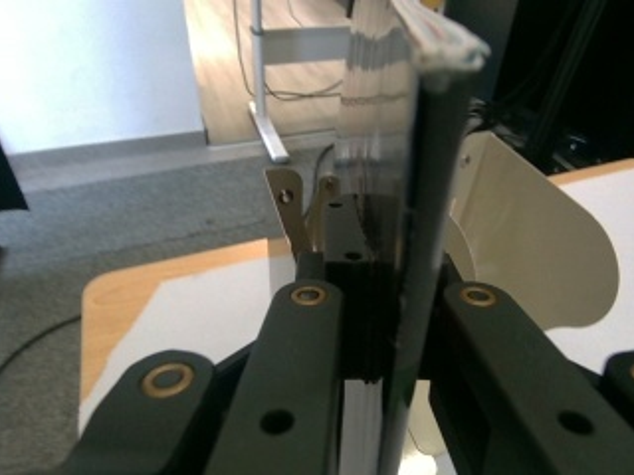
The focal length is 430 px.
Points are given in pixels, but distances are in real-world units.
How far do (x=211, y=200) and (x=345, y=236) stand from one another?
4.992 ft

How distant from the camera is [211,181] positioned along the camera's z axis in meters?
1.652

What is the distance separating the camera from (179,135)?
1740mm

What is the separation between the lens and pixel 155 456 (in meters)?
0.049

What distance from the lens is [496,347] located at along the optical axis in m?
0.063

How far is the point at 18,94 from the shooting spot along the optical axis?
145.0 centimetres

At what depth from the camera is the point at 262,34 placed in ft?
5.687

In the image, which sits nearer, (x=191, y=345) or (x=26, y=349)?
(x=191, y=345)

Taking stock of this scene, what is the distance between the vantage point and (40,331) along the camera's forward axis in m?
1.140

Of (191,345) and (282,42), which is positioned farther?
(282,42)

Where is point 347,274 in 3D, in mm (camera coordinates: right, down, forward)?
(6, 7, 86)

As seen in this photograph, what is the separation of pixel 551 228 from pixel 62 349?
1185mm

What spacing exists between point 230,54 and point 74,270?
1.817 metres

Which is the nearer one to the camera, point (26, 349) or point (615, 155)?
point (26, 349)

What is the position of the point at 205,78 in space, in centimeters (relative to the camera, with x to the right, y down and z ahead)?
(-60.1, -86.5, 236.1)

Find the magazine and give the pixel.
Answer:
(417, 169)

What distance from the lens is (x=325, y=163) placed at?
1784 millimetres

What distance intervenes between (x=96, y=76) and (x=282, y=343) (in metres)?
1.705
